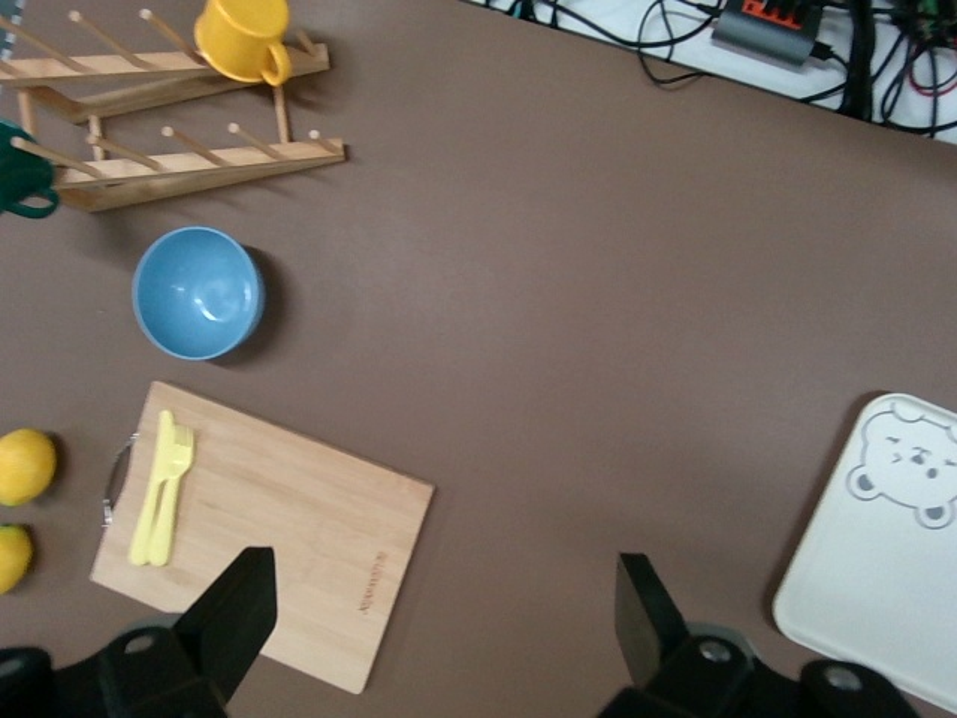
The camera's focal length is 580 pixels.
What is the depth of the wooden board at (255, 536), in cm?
65.0
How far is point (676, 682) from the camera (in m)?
0.096
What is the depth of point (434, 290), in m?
0.612
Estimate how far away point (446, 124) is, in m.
0.609
